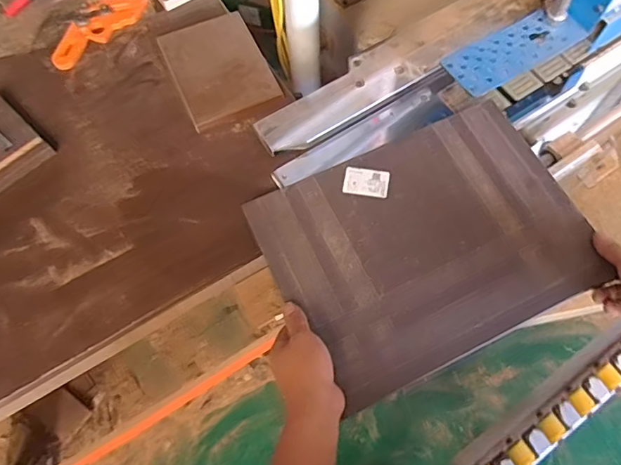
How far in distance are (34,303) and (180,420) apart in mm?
849

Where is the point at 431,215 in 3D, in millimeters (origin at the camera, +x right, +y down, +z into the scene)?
(160, -22, 634)

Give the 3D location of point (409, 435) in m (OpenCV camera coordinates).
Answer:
(0.276, 0.559, 1.349)

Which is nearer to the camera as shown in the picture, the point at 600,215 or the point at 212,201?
the point at 212,201

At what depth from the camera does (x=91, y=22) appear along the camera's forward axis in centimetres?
82.5

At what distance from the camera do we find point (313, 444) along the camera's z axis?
47.5cm

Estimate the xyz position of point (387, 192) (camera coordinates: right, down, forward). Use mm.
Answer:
(105, -55, 652)

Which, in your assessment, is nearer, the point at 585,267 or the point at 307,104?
the point at 585,267

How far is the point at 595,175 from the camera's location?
1.591 m

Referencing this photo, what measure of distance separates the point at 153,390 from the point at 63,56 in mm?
954

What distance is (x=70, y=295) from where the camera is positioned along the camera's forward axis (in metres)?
0.651

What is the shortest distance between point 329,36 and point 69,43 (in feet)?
2.291

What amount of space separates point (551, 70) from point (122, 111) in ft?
2.227

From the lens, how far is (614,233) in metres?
1.576

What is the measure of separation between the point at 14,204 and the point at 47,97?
0.180m

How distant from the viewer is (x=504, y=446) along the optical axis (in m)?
0.557

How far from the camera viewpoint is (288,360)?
0.529 metres

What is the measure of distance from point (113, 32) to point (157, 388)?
0.983 metres

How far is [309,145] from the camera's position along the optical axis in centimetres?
70.9

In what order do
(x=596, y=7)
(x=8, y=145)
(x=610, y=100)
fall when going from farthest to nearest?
(x=610, y=100) → (x=8, y=145) → (x=596, y=7)

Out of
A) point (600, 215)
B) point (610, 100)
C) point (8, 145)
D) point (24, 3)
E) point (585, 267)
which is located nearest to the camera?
point (585, 267)

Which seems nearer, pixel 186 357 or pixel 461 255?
pixel 461 255

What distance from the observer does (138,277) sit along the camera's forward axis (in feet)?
2.172
